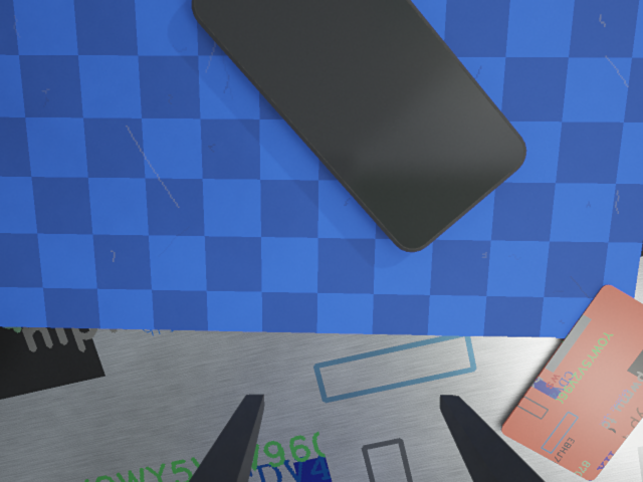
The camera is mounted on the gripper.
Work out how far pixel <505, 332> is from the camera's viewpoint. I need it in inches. 7.6 in
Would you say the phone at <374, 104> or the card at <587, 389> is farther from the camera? the card
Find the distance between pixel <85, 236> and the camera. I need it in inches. 7.5 in
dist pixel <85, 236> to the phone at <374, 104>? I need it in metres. 0.142 m
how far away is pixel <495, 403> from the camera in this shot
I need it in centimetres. 20.1 cm
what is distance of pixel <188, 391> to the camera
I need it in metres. 0.204 m
